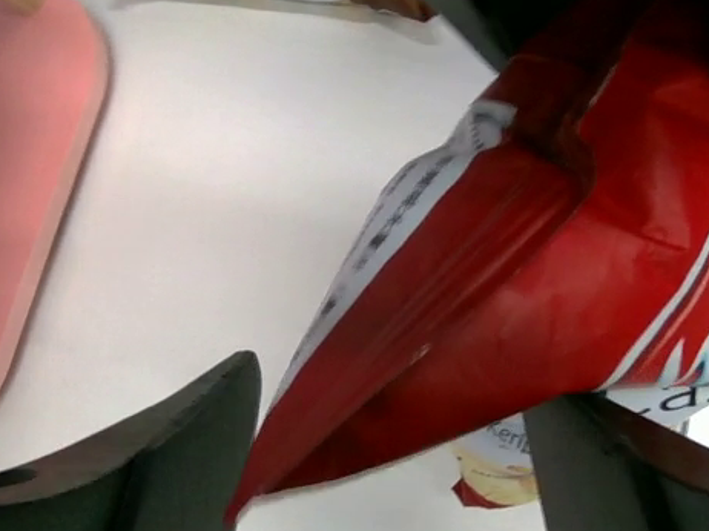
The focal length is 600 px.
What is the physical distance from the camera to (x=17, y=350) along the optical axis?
0.49 meters

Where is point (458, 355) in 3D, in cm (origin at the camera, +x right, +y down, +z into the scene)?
(1.6, 1.3, 8.9)

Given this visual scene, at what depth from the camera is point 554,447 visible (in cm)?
11.6

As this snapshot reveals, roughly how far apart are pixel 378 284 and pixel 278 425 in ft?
0.09

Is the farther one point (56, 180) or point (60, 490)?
point (56, 180)

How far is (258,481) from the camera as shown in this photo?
9.6 centimetres

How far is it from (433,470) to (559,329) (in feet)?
1.02

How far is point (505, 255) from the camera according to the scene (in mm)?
87

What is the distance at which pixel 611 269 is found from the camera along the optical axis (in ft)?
0.29

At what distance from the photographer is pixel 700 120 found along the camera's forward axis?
9.7 centimetres

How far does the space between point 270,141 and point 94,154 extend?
0.513 ft

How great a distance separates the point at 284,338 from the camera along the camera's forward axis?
425 millimetres

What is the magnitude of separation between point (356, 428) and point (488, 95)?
0.208 ft

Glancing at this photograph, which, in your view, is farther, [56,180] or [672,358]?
[56,180]

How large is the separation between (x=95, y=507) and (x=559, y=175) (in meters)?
0.07

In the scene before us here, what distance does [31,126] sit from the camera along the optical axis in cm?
50.1

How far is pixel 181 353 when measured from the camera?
447mm

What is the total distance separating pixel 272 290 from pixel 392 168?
12.3 cm

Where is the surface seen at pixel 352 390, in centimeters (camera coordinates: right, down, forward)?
(0.0, 1.9, 8.9)

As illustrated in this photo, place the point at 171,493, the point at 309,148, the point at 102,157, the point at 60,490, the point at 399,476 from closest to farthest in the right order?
the point at 60,490
the point at 171,493
the point at 399,476
the point at 309,148
the point at 102,157

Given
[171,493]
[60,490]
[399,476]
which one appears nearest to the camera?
[60,490]

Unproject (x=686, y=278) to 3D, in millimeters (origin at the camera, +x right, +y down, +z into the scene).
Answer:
(55, 2, 95)

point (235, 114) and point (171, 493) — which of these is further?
point (235, 114)
